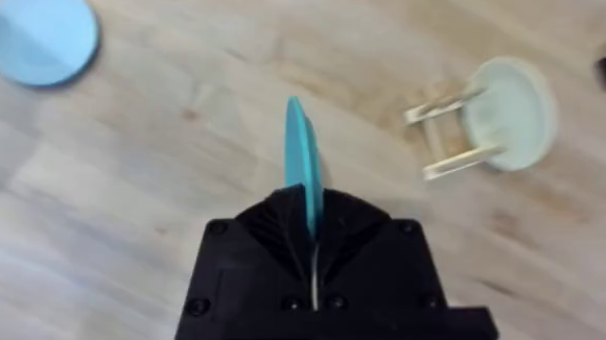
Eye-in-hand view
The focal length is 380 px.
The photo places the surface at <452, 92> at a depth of 456 mm.
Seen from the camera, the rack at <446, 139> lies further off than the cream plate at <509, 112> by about 67 mm.
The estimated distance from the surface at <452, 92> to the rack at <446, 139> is 58 mm.
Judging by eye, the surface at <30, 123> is 418 mm from the camera.
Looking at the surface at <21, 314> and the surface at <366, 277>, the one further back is the surface at <21, 314>.
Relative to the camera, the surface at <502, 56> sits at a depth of 463 mm.
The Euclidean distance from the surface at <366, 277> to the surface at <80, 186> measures 392 mm.
